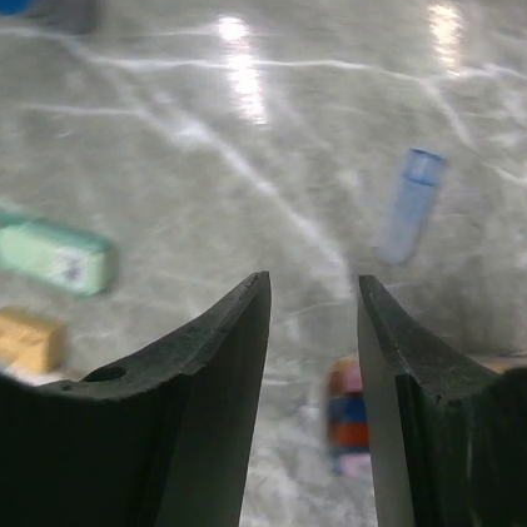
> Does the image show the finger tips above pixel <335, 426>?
yes
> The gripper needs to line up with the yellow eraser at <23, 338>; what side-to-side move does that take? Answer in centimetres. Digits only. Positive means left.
13.6
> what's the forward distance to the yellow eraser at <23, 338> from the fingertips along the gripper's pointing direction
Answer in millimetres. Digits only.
21
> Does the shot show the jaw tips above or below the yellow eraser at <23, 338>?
above
